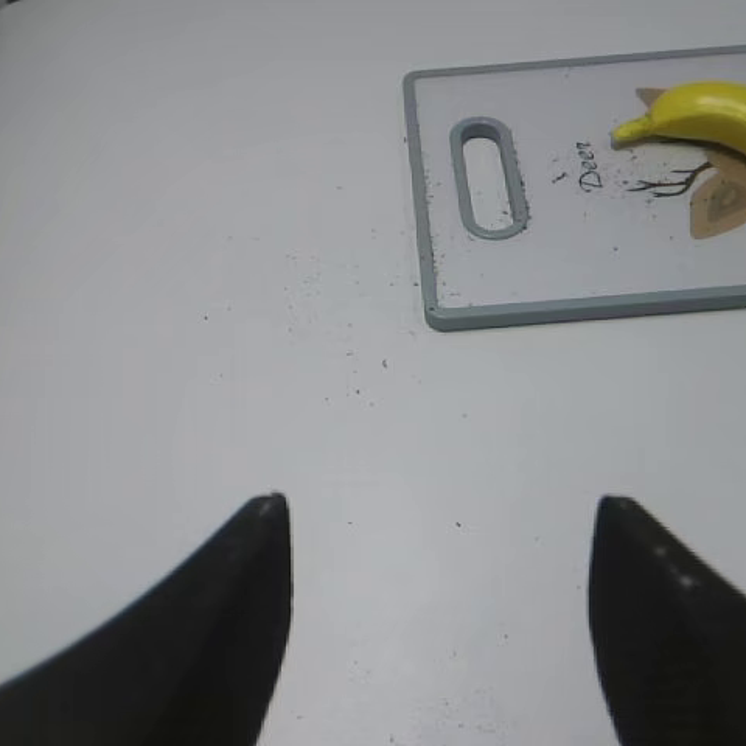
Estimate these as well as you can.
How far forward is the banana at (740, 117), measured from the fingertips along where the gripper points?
Something like 37.4 cm.
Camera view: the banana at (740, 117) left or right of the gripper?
Right, as far as I can tell.
